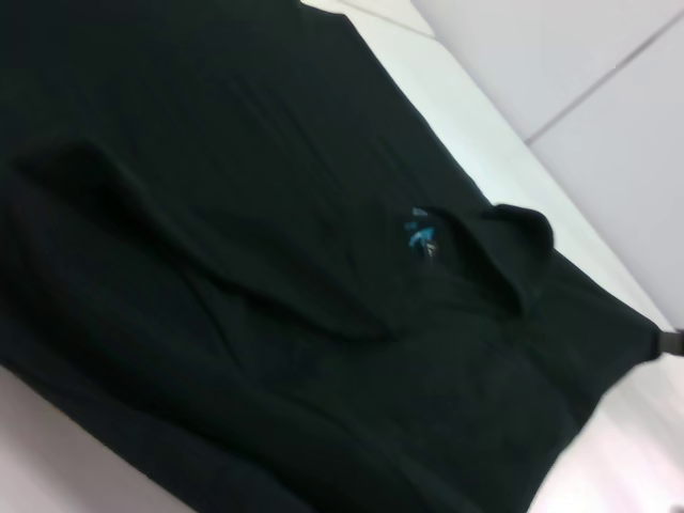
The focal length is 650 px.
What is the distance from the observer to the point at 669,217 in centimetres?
83.7

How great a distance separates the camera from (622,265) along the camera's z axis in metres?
0.86

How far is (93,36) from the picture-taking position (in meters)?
0.33

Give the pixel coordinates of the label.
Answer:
(420, 231)

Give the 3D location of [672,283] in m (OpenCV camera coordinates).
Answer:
(0.435, 0.031, 0.847)

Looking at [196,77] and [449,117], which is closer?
[196,77]

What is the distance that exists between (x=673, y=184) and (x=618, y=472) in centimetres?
51.6

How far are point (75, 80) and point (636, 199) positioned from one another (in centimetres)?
75.3

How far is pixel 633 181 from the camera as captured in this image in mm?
851

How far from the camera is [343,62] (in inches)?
20.87

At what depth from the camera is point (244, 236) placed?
30.7 cm

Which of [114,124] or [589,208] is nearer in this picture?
[114,124]

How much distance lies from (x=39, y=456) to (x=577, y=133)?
83.4 centimetres

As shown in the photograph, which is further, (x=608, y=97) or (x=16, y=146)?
(x=608, y=97)

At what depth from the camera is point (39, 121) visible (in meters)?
0.27

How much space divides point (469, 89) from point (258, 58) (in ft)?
1.69

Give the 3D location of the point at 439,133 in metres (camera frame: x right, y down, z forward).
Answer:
(0.104, -0.126, 0.648)

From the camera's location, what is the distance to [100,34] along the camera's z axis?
0.33 m
